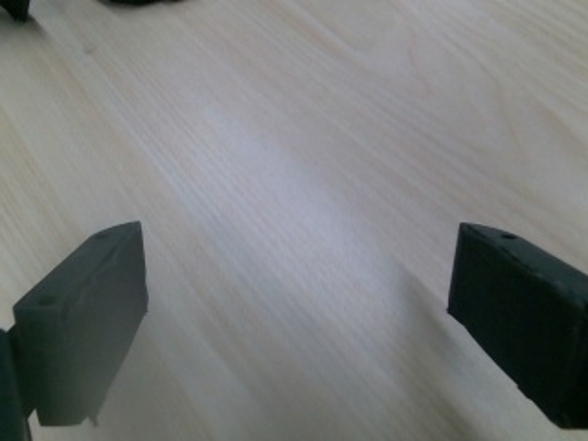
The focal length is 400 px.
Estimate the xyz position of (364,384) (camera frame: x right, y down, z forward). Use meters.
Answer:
(0.019, 0.045, 0.110)

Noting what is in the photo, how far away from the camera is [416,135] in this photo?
14.3 centimetres

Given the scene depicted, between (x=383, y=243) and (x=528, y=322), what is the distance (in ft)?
0.181

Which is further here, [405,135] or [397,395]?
[405,135]

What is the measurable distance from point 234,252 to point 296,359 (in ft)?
0.122

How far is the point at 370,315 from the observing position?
0.118 m

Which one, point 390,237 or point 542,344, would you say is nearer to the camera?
point 542,344

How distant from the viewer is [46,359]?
0.059 metres

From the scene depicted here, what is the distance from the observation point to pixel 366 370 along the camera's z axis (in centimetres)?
11.2

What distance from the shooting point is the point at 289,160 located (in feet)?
0.457

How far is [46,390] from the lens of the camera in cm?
6.1

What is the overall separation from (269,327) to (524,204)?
89 mm

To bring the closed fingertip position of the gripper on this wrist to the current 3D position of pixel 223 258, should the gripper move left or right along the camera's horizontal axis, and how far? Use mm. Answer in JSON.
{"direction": "left", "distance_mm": 22}

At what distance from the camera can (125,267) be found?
8.3 cm

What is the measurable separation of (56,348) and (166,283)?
0.205 ft

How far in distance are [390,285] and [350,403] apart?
3.5 cm

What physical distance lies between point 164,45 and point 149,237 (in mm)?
86

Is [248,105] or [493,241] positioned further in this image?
[248,105]

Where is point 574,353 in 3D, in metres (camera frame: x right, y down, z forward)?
(0.044, 0.021, 0.066)

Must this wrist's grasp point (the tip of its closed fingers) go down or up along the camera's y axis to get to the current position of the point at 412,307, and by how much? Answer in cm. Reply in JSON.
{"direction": "down", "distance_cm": 1.9}

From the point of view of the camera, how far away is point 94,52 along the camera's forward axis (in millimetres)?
161

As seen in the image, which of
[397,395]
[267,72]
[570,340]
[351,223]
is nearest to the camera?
[570,340]

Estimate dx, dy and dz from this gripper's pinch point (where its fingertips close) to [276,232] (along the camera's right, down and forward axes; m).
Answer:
(-0.005, -0.003, 0.016)

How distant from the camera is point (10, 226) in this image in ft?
0.422

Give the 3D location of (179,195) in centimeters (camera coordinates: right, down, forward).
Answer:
(-3.9, -0.9, 13.4)

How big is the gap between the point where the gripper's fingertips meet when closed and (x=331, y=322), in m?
0.026

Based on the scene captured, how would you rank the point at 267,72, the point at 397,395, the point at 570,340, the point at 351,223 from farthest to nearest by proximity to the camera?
the point at 267,72 > the point at 351,223 > the point at 397,395 > the point at 570,340
